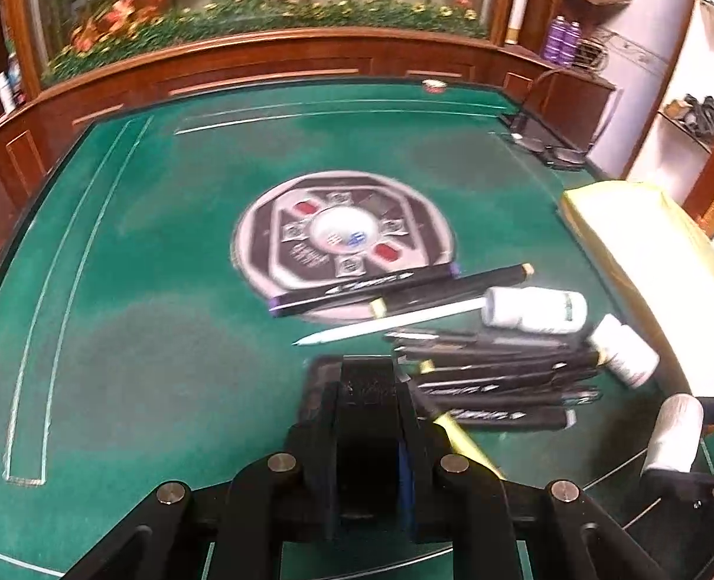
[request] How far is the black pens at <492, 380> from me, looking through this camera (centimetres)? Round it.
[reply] Looks like 21 centimetres.
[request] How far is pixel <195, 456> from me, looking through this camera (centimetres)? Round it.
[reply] I'd say 19 centimetres.
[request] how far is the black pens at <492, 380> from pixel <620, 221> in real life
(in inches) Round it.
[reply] That's roughly 12 inches.
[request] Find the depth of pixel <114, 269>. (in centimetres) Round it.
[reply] Roughly 28 centimetres from the viewpoint.
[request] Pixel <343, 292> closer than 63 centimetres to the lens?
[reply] yes
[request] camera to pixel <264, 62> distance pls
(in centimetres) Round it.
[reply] That's 104 centimetres.
